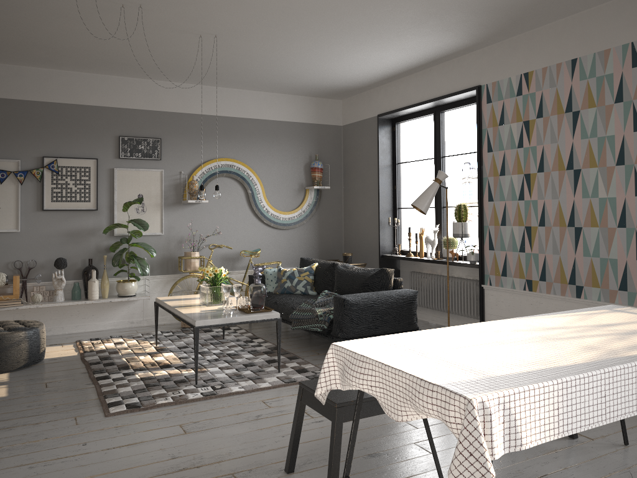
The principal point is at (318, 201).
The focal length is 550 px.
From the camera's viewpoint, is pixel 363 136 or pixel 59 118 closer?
pixel 59 118

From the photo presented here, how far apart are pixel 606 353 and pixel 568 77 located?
332cm

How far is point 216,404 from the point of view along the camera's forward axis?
3829mm

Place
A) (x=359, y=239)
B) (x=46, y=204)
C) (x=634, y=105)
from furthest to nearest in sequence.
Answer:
(x=359, y=239) > (x=46, y=204) > (x=634, y=105)

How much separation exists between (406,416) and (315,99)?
6409 mm

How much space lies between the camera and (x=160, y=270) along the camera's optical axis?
6771 mm

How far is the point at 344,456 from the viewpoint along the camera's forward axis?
118 inches

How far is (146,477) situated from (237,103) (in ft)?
17.3

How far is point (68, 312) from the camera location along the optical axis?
6.26m

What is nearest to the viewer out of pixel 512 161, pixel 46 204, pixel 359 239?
pixel 512 161

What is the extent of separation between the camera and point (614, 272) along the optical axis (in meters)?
4.35

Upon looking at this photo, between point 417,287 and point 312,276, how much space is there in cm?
139

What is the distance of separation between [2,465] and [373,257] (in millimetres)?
5075

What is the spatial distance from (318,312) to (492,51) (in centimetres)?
308

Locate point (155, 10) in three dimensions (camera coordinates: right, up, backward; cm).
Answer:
(-134, 156, -451)

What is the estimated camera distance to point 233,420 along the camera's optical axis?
3.53 meters

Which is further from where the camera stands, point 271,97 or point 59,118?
point 271,97

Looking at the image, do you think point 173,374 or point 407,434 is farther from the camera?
point 173,374

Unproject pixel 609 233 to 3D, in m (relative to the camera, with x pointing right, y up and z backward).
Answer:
(2.32, -0.25, -4.39)

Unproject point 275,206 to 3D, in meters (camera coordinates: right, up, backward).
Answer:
(-0.58, -0.07, -7.52)

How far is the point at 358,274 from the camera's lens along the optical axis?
5619mm

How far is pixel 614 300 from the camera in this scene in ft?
14.3

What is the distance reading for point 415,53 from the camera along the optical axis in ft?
19.0
